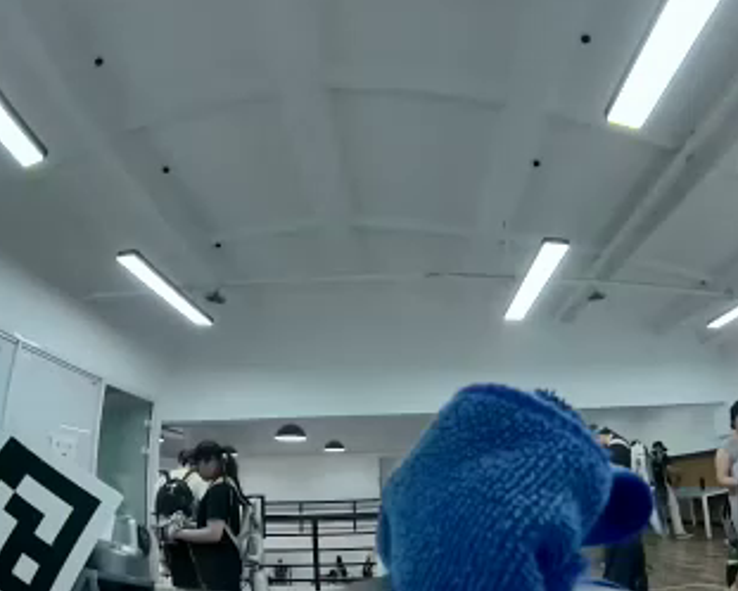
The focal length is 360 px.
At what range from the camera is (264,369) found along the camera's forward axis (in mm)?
4373

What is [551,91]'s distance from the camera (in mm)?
2135

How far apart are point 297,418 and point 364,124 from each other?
121.94 inches

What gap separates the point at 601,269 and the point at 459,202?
1668 millimetres

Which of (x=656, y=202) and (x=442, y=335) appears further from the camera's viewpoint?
(x=442, y=335)

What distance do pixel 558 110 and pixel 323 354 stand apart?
341.8cm

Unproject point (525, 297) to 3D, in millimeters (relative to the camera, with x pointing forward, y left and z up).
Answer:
(2805, -1270, 23)

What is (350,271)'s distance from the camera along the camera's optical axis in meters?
4.161

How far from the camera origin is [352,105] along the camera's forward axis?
2577mm

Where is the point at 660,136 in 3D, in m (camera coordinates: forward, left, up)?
(2.025, -1.928, 1.292)

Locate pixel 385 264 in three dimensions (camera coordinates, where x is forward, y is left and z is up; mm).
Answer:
(3985, -170, 333)

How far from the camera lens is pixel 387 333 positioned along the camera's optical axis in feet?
14.355

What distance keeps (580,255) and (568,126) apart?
1501mm

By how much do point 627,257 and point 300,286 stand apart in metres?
3.555

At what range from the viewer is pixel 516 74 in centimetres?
211.6

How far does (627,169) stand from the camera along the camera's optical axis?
95.04 inches

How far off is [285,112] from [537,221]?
2.248 meters

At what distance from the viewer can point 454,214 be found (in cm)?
328.8

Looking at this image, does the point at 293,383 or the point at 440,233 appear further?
the point at 293,383

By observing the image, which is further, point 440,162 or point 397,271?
point 397,271

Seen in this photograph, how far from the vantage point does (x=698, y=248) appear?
2.736 meters
